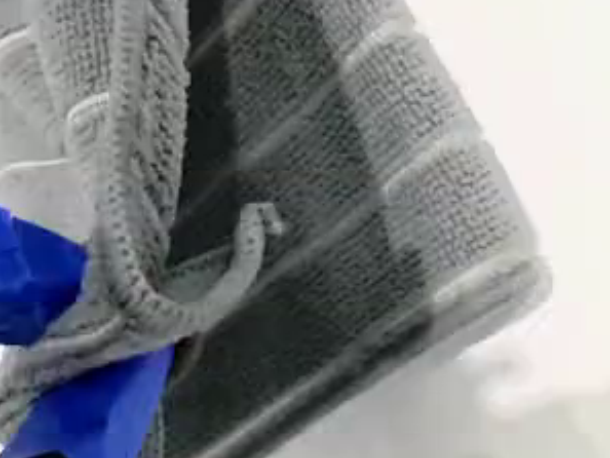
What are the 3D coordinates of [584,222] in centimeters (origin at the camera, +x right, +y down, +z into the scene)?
(5.5, -0.1, 18.9)

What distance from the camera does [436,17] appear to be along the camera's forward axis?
189mm

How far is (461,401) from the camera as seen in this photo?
206 mm

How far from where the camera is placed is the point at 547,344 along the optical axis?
19.7cm

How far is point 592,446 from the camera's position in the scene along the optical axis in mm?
198

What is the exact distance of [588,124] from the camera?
18.5 centimetres

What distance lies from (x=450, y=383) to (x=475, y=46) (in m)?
0.072

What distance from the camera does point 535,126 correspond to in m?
0.188

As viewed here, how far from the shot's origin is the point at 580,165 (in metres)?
0.187

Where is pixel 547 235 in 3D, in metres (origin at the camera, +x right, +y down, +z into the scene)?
(0.049, 0.001, 0.191)

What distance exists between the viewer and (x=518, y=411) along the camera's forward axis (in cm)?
20.2

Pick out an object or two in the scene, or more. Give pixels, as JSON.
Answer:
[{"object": "towel", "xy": [245, 52]}]
